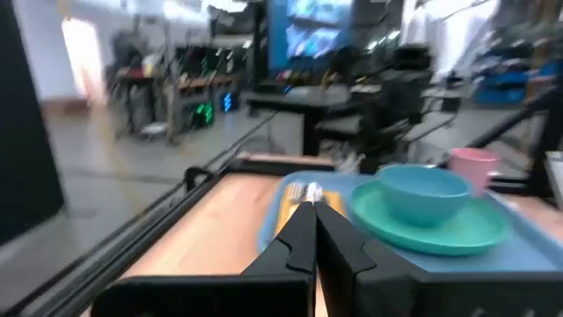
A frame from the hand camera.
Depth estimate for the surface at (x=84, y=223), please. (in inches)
Approximately 83.5 inches.
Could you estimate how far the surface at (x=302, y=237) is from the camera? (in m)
I'd say 0.076 metres.
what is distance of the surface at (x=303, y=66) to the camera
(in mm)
1276 millimetres from the camera.
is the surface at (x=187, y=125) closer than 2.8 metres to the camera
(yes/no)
no
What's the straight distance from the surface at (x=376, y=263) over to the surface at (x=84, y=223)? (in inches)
About 102.3 inches.
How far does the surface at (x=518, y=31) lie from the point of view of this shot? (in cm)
The camera is 390.4 centimetres from the surface at (x=518, y=31).
